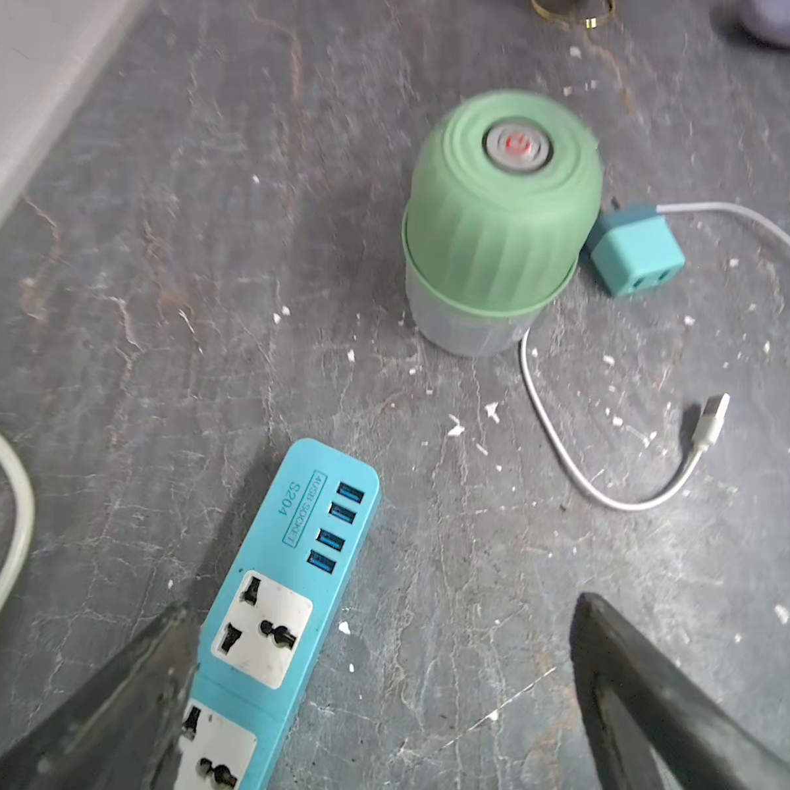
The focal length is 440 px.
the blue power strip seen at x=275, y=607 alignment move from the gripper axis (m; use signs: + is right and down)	[-0.049, 0.085]
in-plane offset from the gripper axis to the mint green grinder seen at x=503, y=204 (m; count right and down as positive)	[0.045, -0.067]
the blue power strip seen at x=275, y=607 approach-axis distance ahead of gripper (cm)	6.9
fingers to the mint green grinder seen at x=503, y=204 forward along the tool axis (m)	0.119
